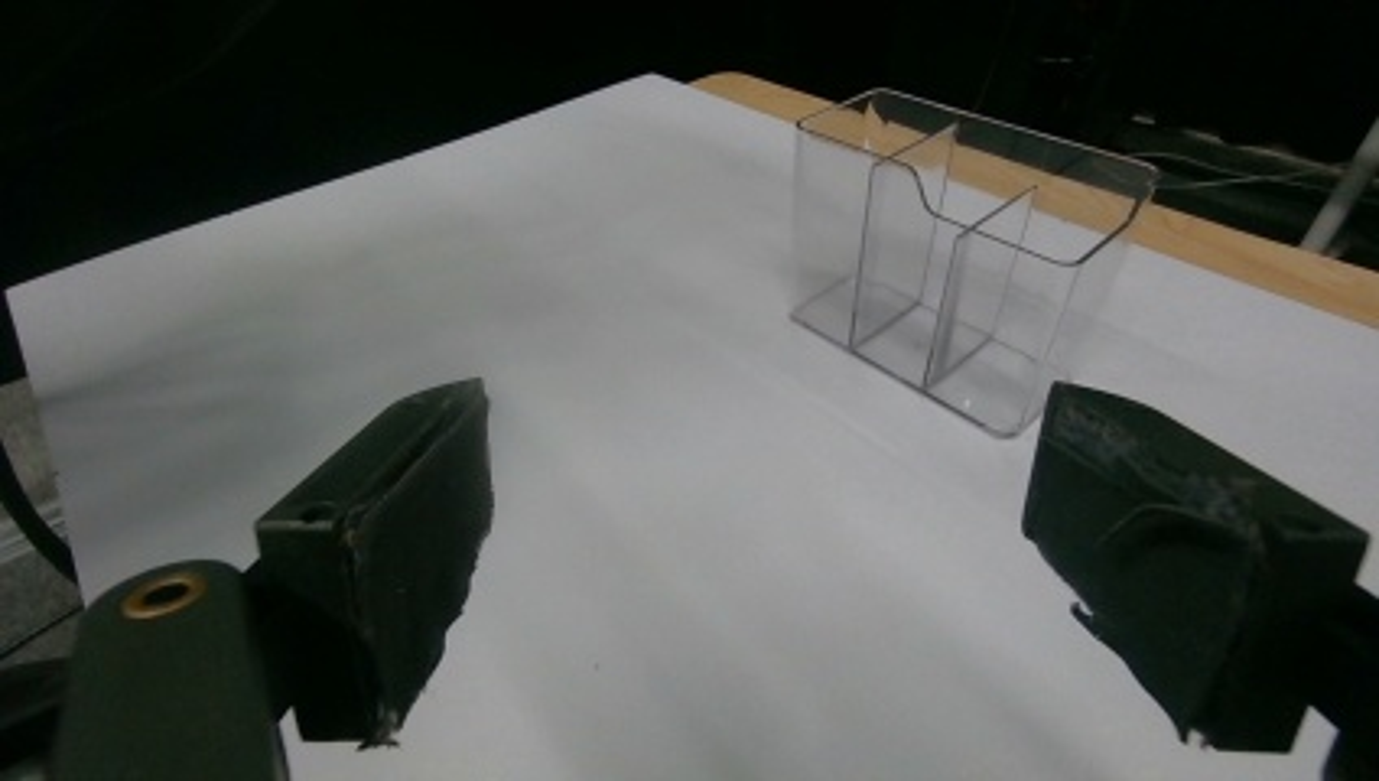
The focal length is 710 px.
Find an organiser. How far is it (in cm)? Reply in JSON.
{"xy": [996, 193], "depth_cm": 30.1}
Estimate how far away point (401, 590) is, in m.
0.070
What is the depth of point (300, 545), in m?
0.062
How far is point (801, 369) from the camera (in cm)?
33.6
